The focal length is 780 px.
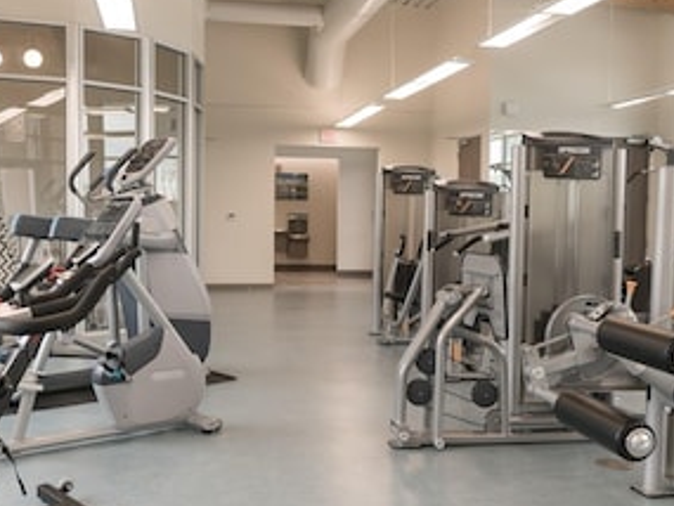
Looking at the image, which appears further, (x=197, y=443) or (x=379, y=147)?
(x=379, y=147)

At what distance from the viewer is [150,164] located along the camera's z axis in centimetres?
419

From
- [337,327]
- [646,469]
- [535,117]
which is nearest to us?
[646,469]

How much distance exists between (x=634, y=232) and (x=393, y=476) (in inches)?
301

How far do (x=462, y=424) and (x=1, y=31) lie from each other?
6045mm

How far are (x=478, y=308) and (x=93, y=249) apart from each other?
2.67 m

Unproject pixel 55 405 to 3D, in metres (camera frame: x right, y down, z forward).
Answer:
(-1.94, 1.05, 5.30)

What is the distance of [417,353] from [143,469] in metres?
1.63

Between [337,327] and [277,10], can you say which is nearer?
[337,327]

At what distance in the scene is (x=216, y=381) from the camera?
609 centimetres

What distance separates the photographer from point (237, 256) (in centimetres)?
1367

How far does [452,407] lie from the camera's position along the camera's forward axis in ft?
17.7

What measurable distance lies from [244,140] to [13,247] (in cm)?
642

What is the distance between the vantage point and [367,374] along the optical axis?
6.53 m

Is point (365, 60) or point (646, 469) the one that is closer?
point (646, 469)

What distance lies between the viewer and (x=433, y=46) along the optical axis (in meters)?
14.4

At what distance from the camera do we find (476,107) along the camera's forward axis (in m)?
12.7

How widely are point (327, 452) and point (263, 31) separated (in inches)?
425

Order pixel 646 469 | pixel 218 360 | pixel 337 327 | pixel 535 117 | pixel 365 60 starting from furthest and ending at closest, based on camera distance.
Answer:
pixel 365 60 > pixel 535 117 > pixel 337 327 > pixel 218 360 > pixel 646 469

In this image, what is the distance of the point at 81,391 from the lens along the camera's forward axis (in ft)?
18.8

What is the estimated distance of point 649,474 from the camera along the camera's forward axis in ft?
12.2

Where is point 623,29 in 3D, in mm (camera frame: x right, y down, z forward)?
(4454, -3493, 12501)

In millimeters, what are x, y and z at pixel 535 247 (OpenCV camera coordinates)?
(1174, -35, 4718)
